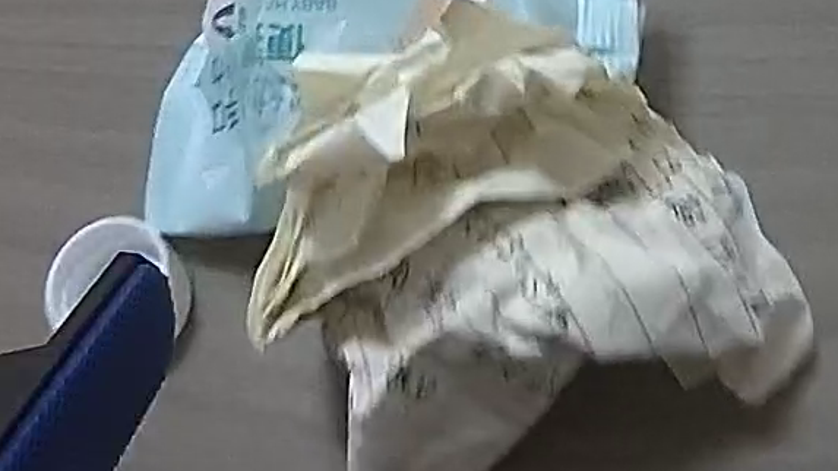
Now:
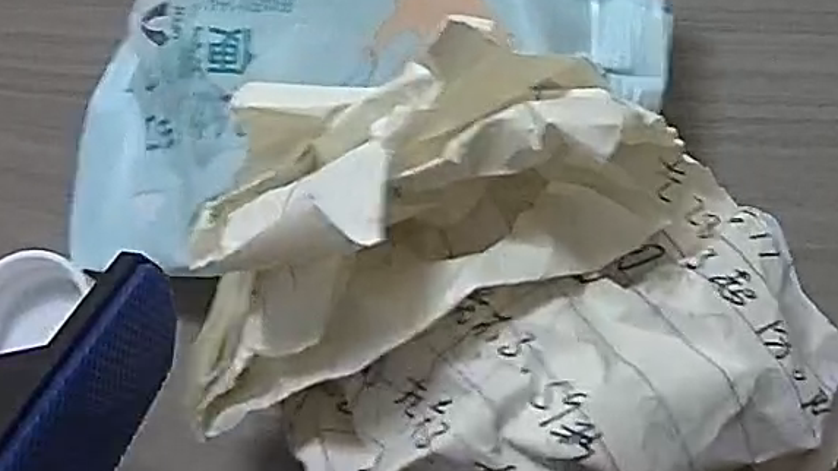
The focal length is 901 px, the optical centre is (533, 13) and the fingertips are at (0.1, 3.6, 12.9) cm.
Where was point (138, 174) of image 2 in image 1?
[206, 152]
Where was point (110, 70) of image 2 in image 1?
[182, 65]
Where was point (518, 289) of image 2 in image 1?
[513, 206]
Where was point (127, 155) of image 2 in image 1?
[197, 137]
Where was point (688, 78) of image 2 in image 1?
[670, 63]
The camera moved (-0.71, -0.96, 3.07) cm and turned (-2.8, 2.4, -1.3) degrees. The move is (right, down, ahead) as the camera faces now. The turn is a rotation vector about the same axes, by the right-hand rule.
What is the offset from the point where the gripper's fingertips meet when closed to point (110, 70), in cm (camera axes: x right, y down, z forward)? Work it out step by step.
Match in image 1: (182, 65)
Lens distortion: large, but it mostly cancels out here
With the camera's turn undone = (182, 65) rotated by (2.8, -2.4, 1.3) degrees = (138, 13)
Parallax in y = 13 - 70 = -57 px
Pixels from centre = 13 - 13 = 0 px
Depth = (focal length · move down - pixels from centre · move ahead) / parallax = (901 · (-0.96) - 0 · 3.07) / (-57) = (-864.96 - 0) / (-57) = -864.96 / (-57) = 15.2 cm
Right of the camera ≈ -7.8 cm
Down from the camera ≈ 1.1 cm
From the fingertips = (right, down, depth) - fingertips = (-7.8, 1.1, 15.2) - (0.1, 3.6, 12.9) = (-7.9, -2.5, 2.3) cm
Is that point where the fingertips would close? no
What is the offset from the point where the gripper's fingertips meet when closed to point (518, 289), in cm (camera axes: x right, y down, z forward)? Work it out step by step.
Match in image 1: (513, 206)
Lens distortion: small
With the camera's turn undone = (513, 206) rotated by (2.8, -2.4, 1.3) degrees = (472, 160)
Parallax in y = 160 - 289 = -129 px
Pixels from centre = 160 - 13 = 147 px
Depth = (focal length · move down - pixels from centre · move ahead) / parallax = (901 · (-0.96) - 147 · 3.07) / (-129) = (-864.96 - 451.29) / (-129) = -1316.25 / (-129) = 10.2 cm
Right of the camera = (x - centre x) · depth / focal length = (518 - 533) · 10.2 / 901 = -0.2 cm
Down from the camera = (y - centre y) · depth / focal length = (289 - 13) · 10.2 / 901 = 3.1 cm
From the fingertips = (right, down, depth) - fingertips = (-0.2, 3.1, 10.2) - (0.1, 3.6, 12.9) = (-0.3, -0.5, -2.7) cm
Is that point where the fingertips would close? maybe
